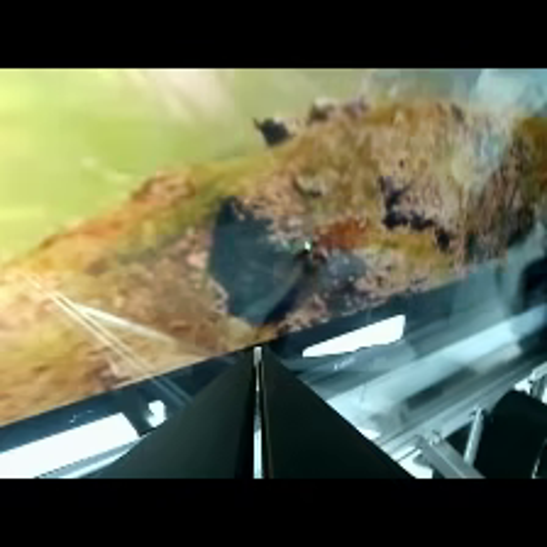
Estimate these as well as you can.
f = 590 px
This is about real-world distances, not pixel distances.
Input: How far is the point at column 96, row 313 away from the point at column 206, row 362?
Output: About 98 millimetres
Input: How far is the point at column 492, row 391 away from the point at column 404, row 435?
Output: About 176 millimetres
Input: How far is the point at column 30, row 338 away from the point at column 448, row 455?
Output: About 446 millimetres
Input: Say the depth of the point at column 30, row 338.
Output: About 311 millimetres
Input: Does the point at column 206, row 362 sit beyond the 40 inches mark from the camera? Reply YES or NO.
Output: NO
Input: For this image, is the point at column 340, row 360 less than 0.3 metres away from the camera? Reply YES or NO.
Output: NO
